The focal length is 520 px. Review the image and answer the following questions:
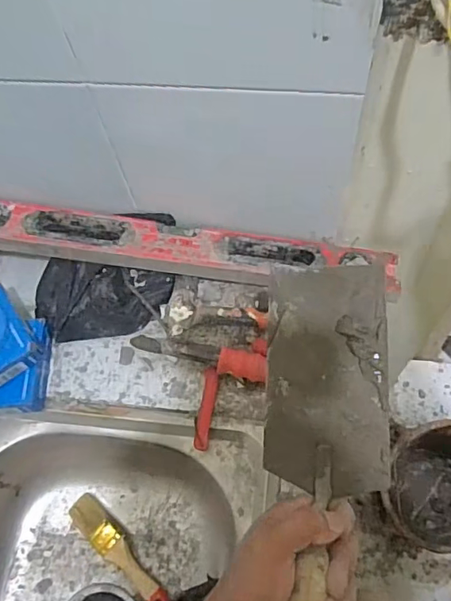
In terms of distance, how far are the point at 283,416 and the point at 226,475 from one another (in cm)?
20.5

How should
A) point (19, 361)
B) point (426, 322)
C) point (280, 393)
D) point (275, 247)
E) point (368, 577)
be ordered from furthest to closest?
point (368, 577)
point (426, 322)
point (275, 247)
point (19, 361)
point (280, 393)

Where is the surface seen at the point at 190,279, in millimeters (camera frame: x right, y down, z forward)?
(-43, -27, 654)

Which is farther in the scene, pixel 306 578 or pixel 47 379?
pixel 47 379

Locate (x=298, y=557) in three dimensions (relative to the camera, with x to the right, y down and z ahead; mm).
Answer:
(49, 171, 351)

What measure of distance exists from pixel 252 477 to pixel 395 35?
454mm

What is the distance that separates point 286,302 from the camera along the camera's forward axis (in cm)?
42.2

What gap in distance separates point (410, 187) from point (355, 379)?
278 millimetres

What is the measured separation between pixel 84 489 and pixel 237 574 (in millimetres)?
422

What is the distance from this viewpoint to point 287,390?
418 mm

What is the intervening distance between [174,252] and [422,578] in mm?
1103

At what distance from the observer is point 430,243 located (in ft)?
2.202

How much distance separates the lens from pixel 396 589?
1.267 metres

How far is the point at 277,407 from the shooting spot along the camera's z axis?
420 mm

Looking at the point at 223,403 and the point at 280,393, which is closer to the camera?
the point at 280,393

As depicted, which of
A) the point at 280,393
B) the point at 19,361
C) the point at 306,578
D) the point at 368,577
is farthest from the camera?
the point at 368,577

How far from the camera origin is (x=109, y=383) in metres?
0.636

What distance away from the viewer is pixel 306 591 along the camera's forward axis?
0.344m

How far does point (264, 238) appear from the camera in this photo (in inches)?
26.40

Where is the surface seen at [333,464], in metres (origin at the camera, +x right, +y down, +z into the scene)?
(0.083, 0.124, 0.396)

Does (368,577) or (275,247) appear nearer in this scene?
(275,247)

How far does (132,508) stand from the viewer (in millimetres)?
696

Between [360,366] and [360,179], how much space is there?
0.254 m
